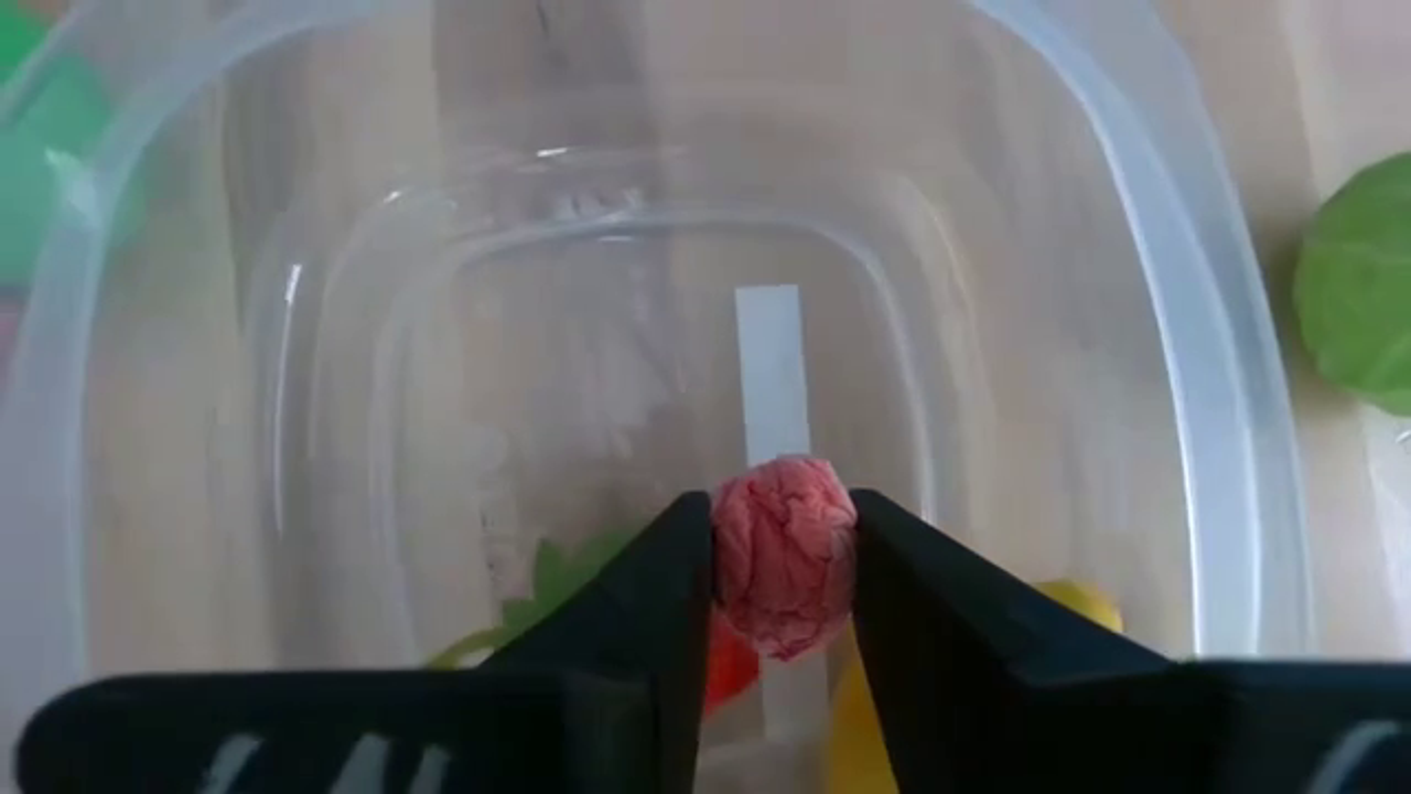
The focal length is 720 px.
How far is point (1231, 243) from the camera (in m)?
0.148
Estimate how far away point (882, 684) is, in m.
0.087
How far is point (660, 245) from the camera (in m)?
0.145
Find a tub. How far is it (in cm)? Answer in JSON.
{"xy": [1235, 442], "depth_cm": 14.5}
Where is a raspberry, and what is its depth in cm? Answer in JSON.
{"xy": [785, 550], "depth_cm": 9.7}
